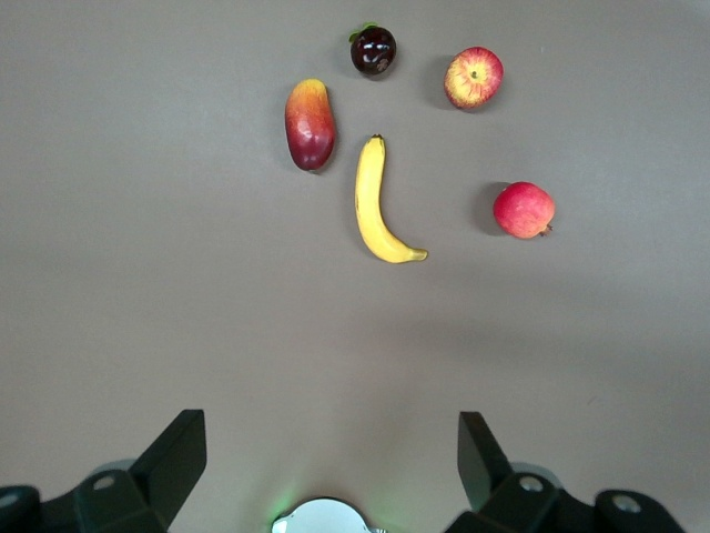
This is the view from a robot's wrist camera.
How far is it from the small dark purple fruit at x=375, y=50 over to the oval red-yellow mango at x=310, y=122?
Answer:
roughly 12.6 cm
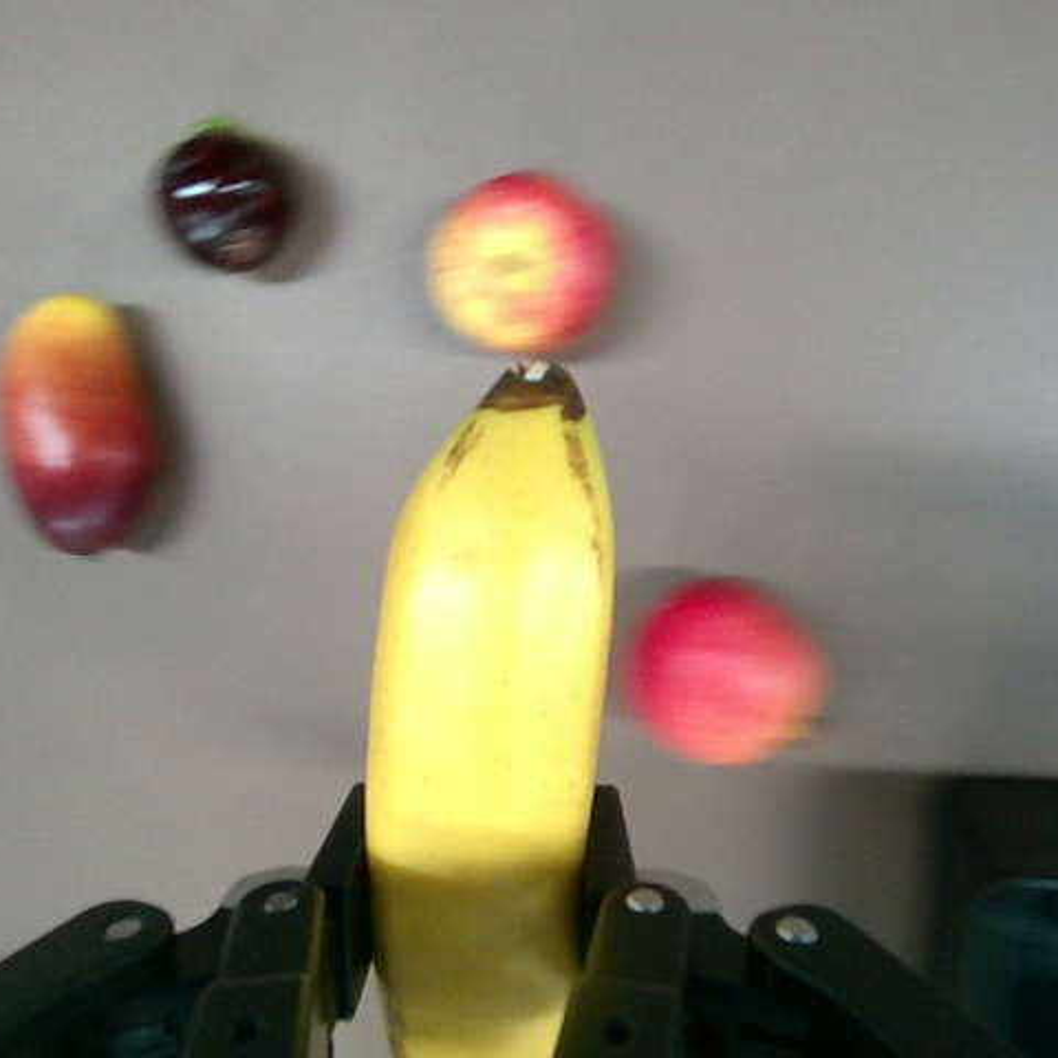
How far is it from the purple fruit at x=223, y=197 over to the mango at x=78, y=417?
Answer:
roughly 11.9 cm
